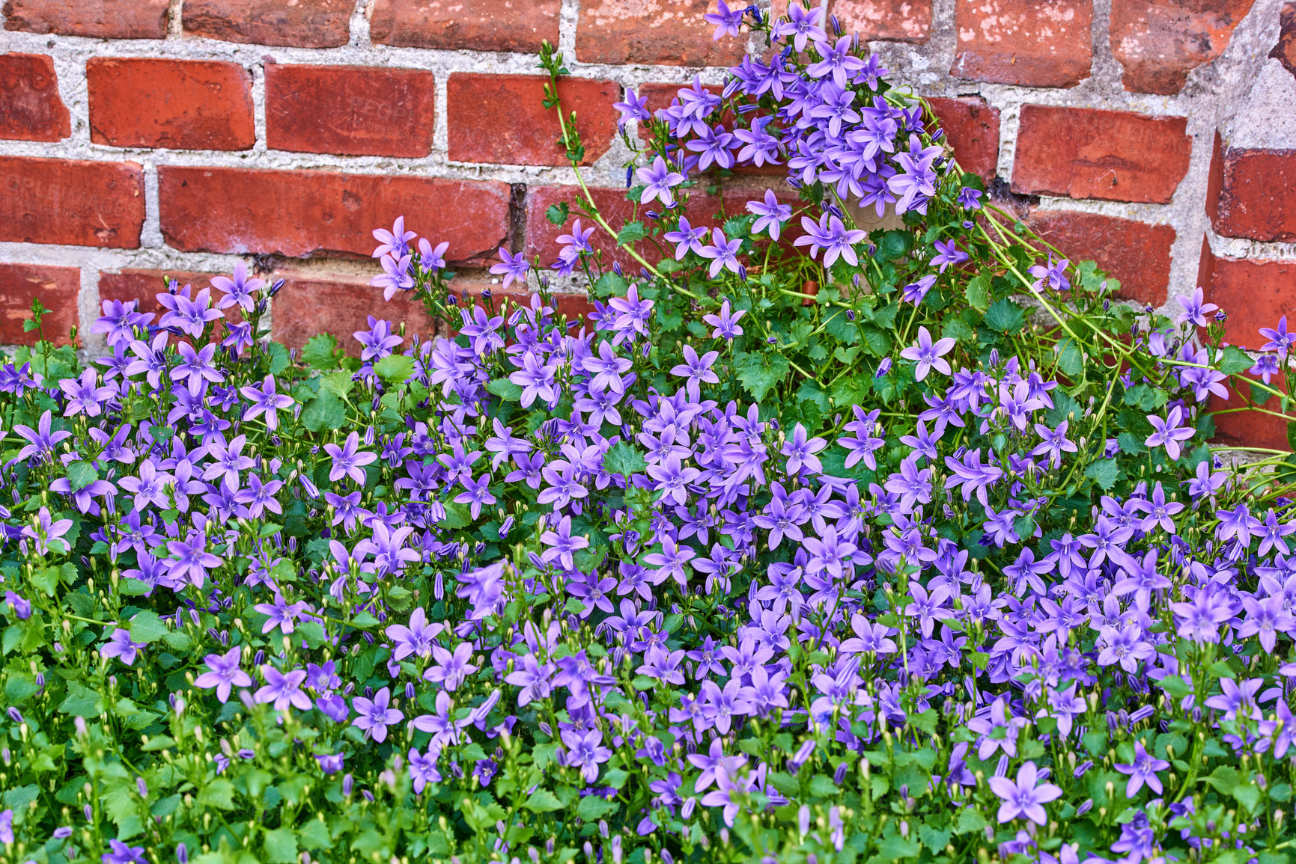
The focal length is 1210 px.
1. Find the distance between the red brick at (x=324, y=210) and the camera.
794 mm
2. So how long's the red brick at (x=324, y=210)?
230 mm
